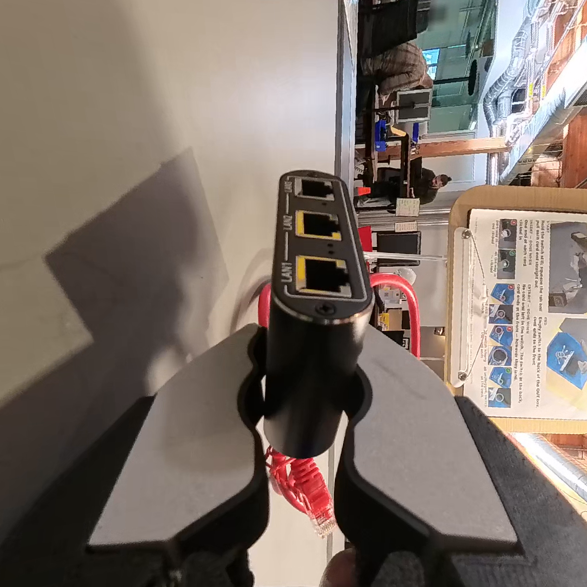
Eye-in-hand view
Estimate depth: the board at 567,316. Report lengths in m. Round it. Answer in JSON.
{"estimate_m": 0.52}
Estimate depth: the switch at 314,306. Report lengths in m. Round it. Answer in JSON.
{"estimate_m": 0.08}
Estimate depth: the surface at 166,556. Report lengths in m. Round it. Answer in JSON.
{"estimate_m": 0.06}
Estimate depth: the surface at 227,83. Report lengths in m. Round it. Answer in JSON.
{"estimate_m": 0.18}
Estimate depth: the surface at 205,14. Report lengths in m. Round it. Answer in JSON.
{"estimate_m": 0.16}
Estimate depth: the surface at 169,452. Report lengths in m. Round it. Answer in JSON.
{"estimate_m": 0.08}
